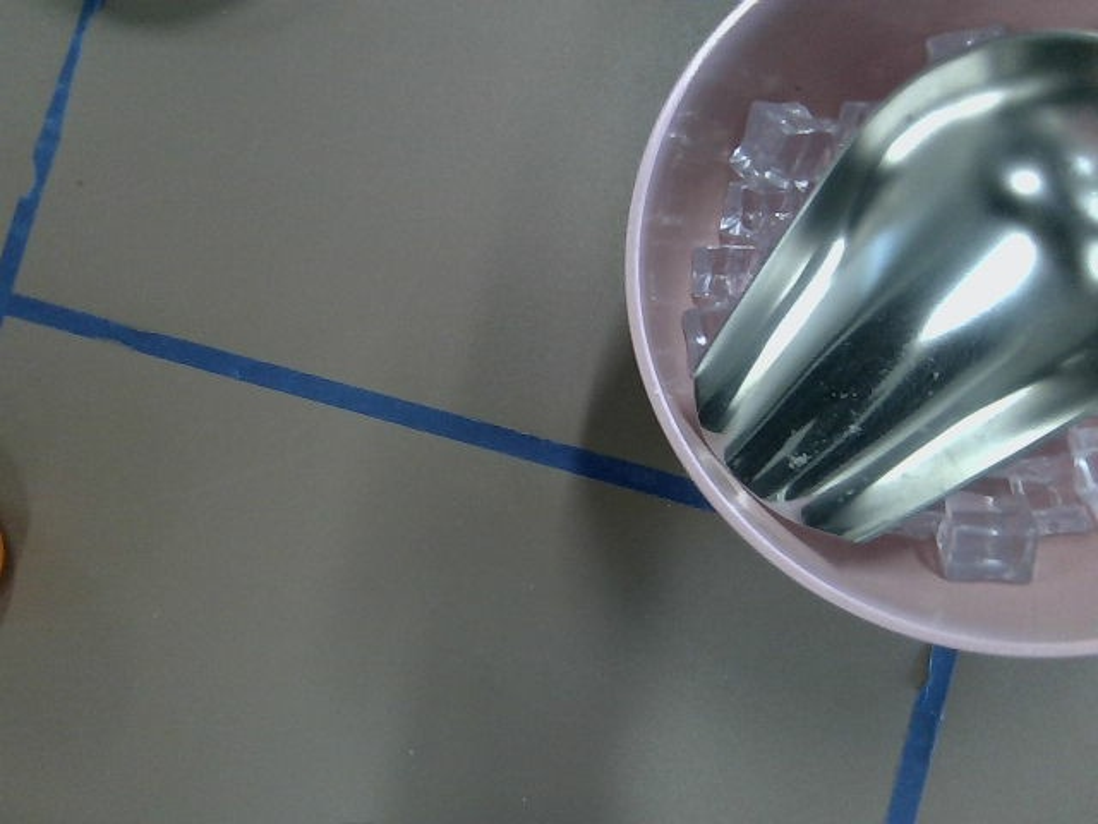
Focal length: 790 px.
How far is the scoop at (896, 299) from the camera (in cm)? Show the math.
Real size ≈ 12.0 cm
Opposite edges: (896, 93), (896, 522)
Size in the image = 522 - 93 = 429 px
Depth = focal length · real size / size in the image = 790 · 12.0 / 429 = 22.1 cm
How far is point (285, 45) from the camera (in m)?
0.334
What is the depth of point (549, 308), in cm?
31.5
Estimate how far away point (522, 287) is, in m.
0.316
